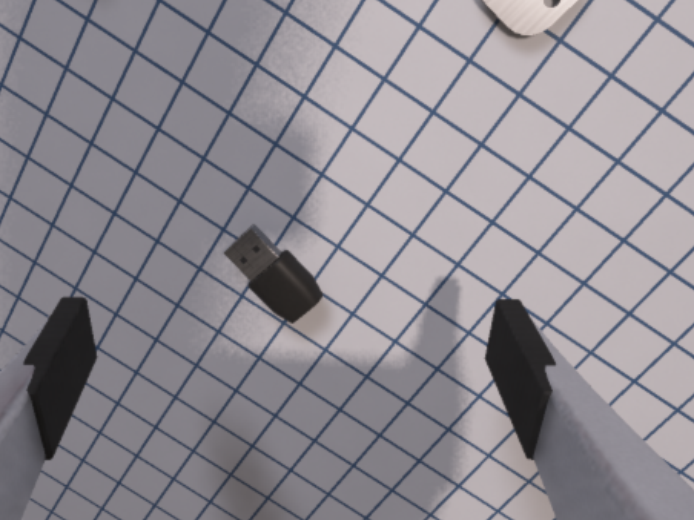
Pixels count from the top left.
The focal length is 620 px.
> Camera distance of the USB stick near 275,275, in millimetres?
around 177 millimeters
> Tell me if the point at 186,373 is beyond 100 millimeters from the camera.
yes
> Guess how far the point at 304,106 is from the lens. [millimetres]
around 169 millimeters
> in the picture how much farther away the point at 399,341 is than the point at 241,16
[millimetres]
around 29 millimeters
